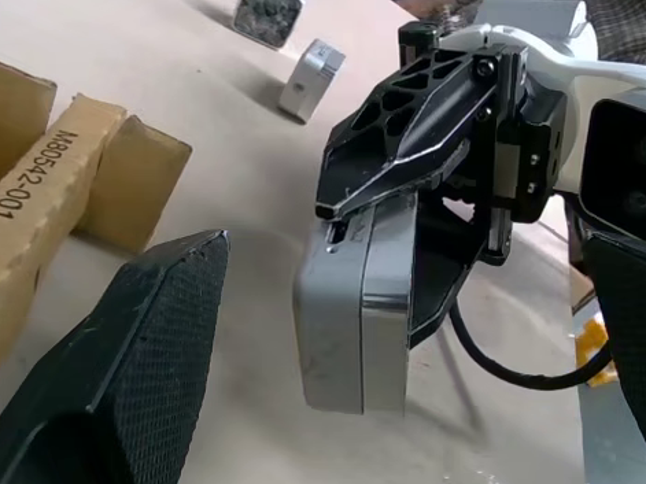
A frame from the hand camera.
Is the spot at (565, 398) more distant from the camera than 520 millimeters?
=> No
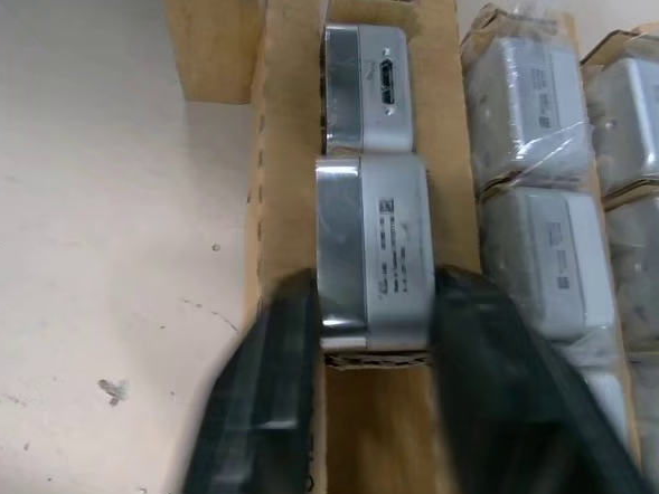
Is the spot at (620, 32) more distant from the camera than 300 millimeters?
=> No
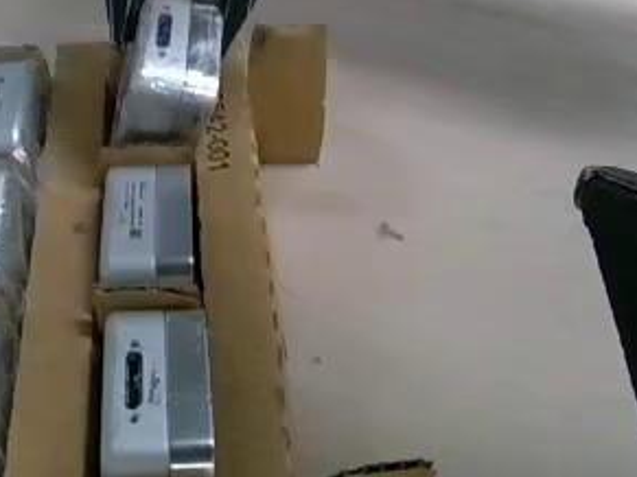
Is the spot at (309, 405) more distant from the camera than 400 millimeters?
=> No
